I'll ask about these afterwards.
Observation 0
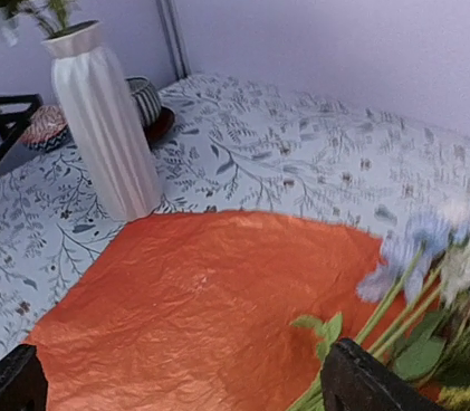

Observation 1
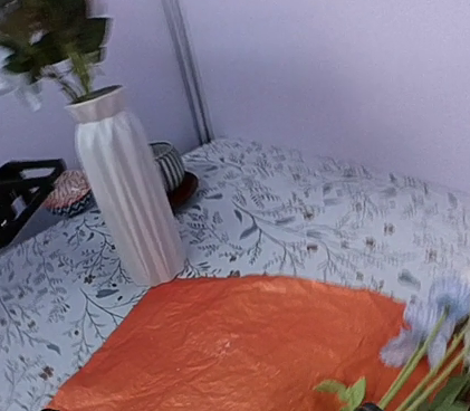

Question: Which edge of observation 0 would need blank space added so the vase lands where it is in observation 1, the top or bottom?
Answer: top

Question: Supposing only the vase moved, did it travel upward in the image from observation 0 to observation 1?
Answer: no

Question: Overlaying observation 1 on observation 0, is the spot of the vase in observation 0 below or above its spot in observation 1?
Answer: above

